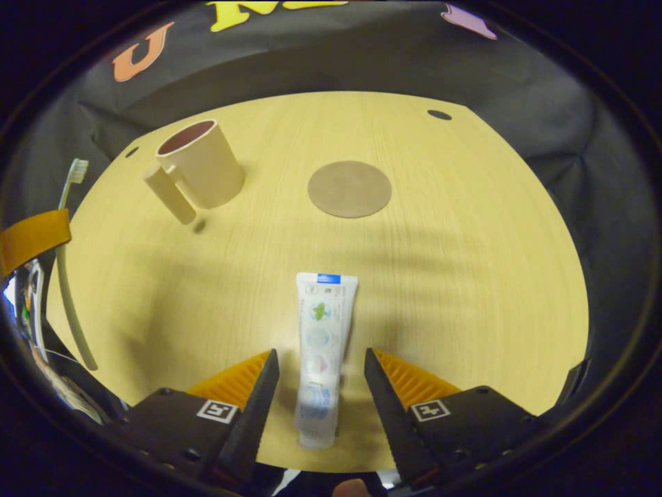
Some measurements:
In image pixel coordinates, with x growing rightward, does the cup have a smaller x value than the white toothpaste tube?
yes

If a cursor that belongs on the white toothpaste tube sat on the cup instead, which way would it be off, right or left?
left

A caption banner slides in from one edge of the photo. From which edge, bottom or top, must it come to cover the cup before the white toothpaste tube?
top

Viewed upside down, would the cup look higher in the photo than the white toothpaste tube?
no

